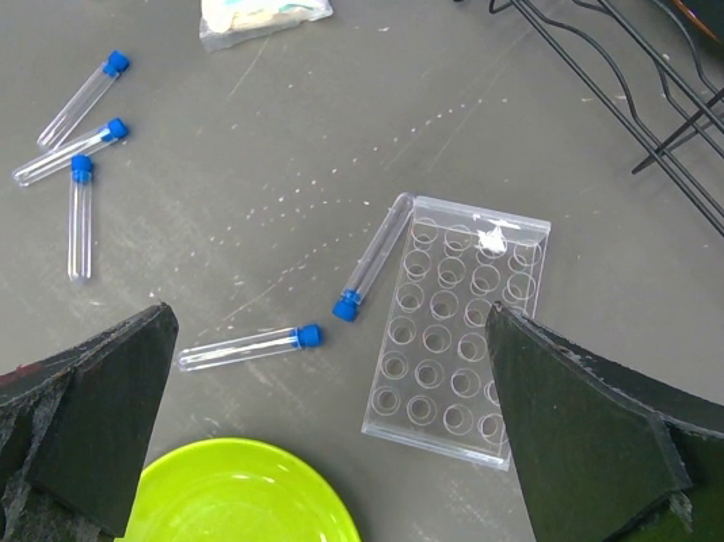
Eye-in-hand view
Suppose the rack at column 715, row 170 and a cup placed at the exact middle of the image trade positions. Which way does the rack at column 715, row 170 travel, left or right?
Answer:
left
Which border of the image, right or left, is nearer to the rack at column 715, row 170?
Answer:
right
